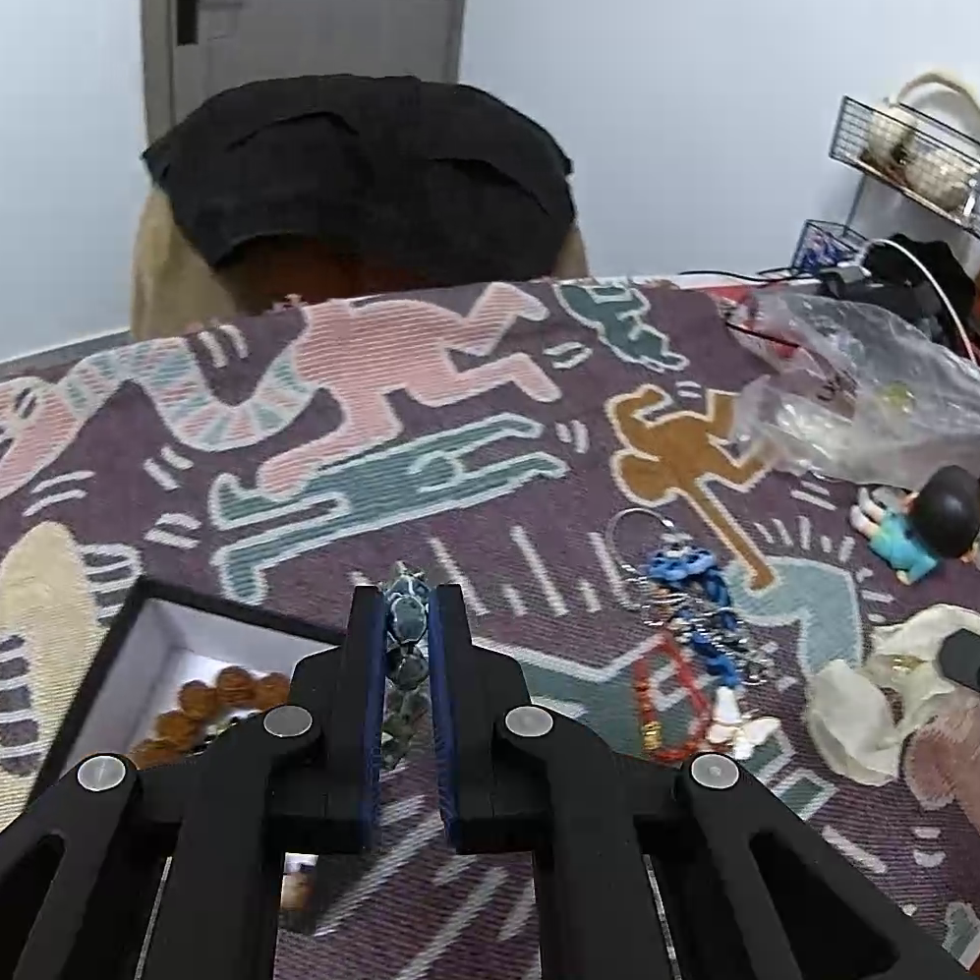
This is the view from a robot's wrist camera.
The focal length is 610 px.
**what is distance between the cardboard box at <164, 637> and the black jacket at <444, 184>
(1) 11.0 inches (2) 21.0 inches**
2

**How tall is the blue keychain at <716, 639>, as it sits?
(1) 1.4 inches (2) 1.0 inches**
2

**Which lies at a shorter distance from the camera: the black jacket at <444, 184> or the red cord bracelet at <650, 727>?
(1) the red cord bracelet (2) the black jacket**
1

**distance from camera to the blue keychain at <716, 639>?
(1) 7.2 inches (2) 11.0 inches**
2

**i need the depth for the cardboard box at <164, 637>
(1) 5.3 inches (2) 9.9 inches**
2

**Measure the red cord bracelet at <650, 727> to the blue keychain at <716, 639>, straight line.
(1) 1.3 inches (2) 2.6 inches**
2

